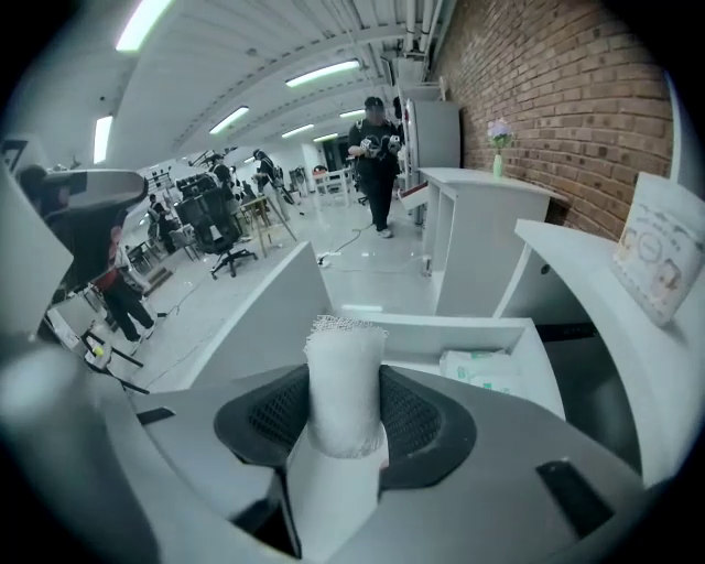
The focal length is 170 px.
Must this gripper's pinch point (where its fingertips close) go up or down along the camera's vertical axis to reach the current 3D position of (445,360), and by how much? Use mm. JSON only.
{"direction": "down", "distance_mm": 47}

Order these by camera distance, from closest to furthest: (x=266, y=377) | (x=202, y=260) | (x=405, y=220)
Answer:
(x=266, y=377) → (x=405, y=220) → (x=202, y=260)

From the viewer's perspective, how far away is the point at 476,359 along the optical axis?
0.566 ft

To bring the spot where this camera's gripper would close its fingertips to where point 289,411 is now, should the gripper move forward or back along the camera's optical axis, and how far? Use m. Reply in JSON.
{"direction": "back", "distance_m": 0.029}

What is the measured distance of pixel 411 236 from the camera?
5.821 ft

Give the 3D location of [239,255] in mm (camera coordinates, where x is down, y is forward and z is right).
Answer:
(-384, 1966, -1483)

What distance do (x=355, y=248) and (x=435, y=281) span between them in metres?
0.940

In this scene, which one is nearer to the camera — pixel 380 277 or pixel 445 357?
pixel 445 357

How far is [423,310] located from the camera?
97.4 centimetres

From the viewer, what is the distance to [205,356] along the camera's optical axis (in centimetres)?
8.6

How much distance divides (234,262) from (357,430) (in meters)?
2.634

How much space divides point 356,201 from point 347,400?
13.181ft

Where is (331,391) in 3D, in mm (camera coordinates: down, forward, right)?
(66, 92, -12)

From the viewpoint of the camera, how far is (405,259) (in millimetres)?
1433

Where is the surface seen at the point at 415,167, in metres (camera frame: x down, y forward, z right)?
(-1.318, 1.606, 0.734)

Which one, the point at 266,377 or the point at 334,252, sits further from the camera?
the point at 334,252

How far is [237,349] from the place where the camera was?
0.108 meters

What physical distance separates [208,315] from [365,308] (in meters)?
1.498

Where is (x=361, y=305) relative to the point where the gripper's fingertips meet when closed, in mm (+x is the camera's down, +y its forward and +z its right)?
(92, 989, 78)

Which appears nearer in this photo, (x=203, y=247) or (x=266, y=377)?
(x=266, y=377)

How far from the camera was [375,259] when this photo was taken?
4.956ft

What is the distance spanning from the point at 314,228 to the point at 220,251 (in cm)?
138.4

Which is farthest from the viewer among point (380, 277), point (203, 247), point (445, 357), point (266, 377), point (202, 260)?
point (202, 260)

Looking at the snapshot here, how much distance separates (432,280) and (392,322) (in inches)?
41.20

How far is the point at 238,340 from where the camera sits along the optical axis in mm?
109

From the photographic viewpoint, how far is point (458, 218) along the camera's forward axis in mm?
586

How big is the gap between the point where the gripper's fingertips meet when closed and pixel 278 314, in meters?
0.083
